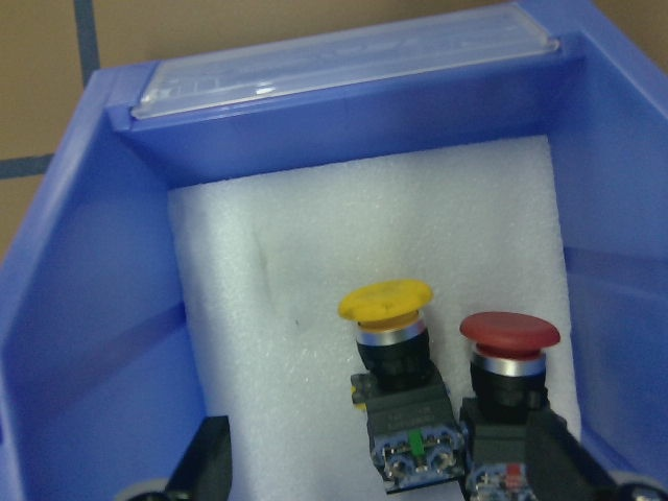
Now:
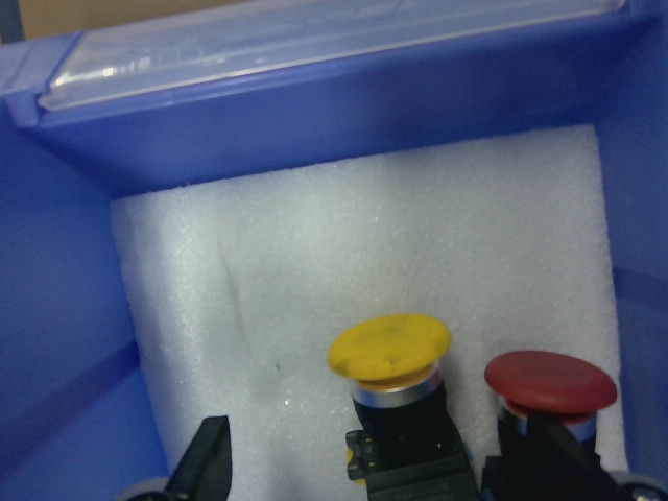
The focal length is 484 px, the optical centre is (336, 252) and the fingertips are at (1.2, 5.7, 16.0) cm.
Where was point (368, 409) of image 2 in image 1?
[369, 347]
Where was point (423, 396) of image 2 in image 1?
[410, 337]
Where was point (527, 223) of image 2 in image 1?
[496, 211]
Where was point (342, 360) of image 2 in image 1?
[349, 308]
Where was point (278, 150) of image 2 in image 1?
[302, 152]
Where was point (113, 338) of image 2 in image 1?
[165, 299]
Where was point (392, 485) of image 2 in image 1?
[387, 408]
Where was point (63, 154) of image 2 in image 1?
[141, 153]
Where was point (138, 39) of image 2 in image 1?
[201, 67]
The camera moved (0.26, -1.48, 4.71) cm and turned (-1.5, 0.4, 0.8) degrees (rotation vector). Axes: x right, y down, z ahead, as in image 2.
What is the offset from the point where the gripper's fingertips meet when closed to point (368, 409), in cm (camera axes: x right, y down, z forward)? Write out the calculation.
In image 1: (369, 347)
Lens distortion: small
Corrected for the turn = (369, 347) rotated by (1.5, -0.4, -0.8) degrees = (367, 333)
Shift in y = 333 − 409 = -76 px
Pixels from centre = 333 − 252 = 81 px
Depth = (focal length × move down − pixels from centre × move ahead) ÷ shift = (484 × (-1.48) − 81 × 4.71) ÷ (-76) = (-716.32 − 381.51) ÷ (-76) = -1097.83 ÷ (-76) = 14.4 cm
Right of the camera = (x − centre x) × depth ÷ focal length = (368 − 336) × 14.4 ÷ 484 = 1.0 cm
Down from the camera = (y − centre y) × depth ÷ focal length = (409 − 252) × 14.4 ÷ 484 = 4.7 cm
Offset = (right, down, depth) − fingertips = (1.0, 4.7, 14.4) − (1.2, 5.7, 16.0) = (-0.2, -1.0, -1.6) cm
Is that point where the fingertips would close? maybe
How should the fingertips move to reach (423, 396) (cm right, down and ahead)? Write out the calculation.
In image 1: (410, 337)
Lens distortion: small
Corrected for the turn = (410, 337) rotated by (1.5, -0.4, -0.8) degrees = (407, 323)
Shift in y = 323 − 396 = -73 px
Pixels from centre = 323 − 252 = 71 px
Depth = (focal length × move down − pixels from centre × move ahead) ÷ shift = (484 × (-1.48) − 71 × 4.71) ÷ (-73) = (-716.32 − 334.41) ÷ (-73) = -1050.73 ÷ (-73) = 14.4 cm
Right of the camera = (x − centre x) × depth ÷ focal length = (423 − 336) × 14.4 ÷ 484 = 2.6 cm
Down from the camera = (y − centre y) × depth ÷ focal length = (396 − 252) × 14.4 ÷ 484 = 4.3 cm
Offset = (right, down, depth) − fingertips = (2.6, 4.3, 14.4) − (1.2, 5.7, 16.0) = (1.4, -1.4, -1.6) cm
Is that point where the fingertips would close? maybe
